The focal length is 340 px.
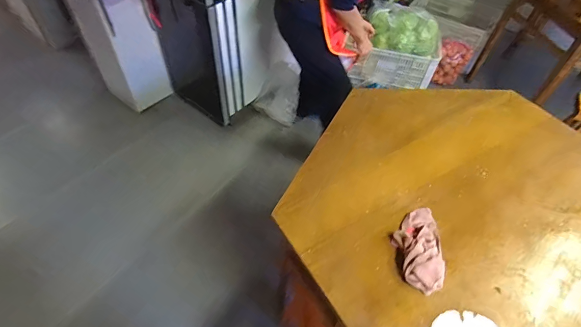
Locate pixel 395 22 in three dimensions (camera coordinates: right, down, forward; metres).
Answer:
(0.711, -0.960, 2.297)

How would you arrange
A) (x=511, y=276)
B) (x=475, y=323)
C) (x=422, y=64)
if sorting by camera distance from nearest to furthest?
(x=475, y=323)
(x=511, y=276)
(x=422, y=64)

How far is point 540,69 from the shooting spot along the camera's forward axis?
208.3 centimetres

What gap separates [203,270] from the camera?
5.137 feet

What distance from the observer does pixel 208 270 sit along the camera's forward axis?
61.36 inches

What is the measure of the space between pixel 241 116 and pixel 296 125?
380 mm

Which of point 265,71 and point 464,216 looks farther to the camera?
point 265,71

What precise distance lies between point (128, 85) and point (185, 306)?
5.058ft

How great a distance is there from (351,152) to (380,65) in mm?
1557

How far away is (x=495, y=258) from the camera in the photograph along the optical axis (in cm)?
85.3

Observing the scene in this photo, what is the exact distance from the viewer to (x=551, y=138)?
3.708 ft

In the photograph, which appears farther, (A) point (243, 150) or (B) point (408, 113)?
(A) point (243, 150)

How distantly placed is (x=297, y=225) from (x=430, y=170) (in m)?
0.453

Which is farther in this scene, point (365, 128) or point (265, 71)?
point (265, 71)

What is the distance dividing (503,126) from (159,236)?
174.4cm

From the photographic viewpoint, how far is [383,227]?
88.8cm

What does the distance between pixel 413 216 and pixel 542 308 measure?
13.17 inches

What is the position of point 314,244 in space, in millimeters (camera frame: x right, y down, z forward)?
(61, 206, 859)

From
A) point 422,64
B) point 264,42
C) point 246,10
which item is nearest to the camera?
point 246,10

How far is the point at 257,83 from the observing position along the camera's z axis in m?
2.288

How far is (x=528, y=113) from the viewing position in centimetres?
123.3

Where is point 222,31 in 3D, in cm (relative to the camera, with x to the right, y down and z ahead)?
(-35.5, -69.0, 176.4)

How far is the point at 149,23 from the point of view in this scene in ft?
6.584
